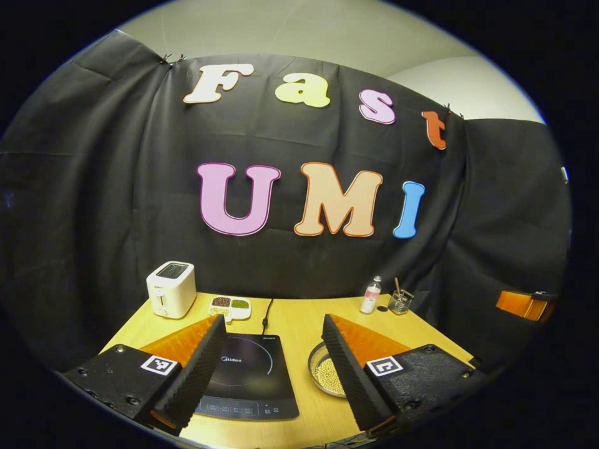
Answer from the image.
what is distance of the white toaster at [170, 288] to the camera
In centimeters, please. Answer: ~46.1 centimeters
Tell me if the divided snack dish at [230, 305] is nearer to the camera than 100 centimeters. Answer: yes
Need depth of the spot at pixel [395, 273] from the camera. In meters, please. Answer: ~0.831 meters
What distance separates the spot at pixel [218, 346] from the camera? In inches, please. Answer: ~4.1 inches
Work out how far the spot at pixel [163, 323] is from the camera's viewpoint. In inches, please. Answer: ~17.8 inches
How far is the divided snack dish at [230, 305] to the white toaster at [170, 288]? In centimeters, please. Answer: ~25.4 centimeters
